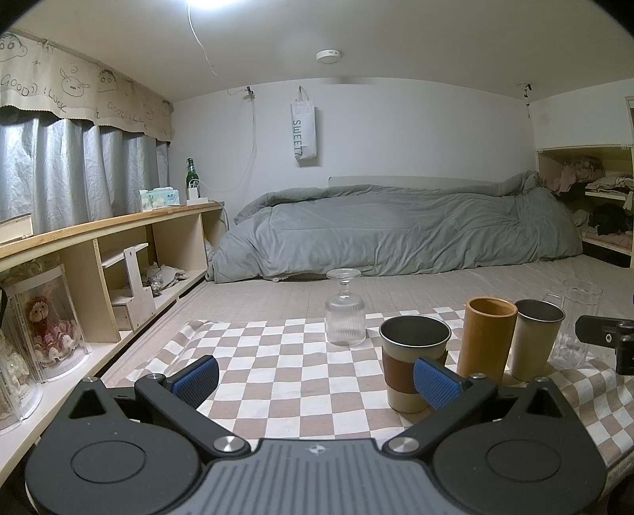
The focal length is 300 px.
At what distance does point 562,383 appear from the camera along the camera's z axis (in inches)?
12.04

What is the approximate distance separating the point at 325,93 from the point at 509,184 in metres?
1.186

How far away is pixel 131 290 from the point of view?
67.9 cm

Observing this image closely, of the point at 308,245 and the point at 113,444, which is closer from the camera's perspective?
the point at 113,444

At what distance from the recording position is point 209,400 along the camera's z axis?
378mm

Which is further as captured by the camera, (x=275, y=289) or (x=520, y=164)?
(x=520, y=164)

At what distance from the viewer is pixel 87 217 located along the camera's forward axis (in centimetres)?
81.1

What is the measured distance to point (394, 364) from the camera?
317 millimetres

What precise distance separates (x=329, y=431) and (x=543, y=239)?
1.453 meters

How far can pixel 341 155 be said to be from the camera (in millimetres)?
1441

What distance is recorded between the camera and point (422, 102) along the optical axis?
133.8 cm

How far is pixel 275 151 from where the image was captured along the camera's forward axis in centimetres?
142.4

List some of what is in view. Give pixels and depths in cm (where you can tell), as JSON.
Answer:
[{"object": "wooden cup", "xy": [486, 339], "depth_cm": 31.2}, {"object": "checkered cloth", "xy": [277, 380], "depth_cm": 42.4}, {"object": "clear glass mug", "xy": [575, 325]}, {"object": "ribbed glass cup", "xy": [345, 309]}, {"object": "plain metal cup", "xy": [537, 341], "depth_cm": 31.5}]

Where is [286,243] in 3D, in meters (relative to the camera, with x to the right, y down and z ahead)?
(-0.117, -0.179, 1.164)

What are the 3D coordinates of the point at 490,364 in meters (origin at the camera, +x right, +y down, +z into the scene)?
(0.220, 0.095, 0.319)

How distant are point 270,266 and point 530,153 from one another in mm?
1774

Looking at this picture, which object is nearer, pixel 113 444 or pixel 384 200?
pixel 113 444

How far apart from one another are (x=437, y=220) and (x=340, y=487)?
1.391 metres
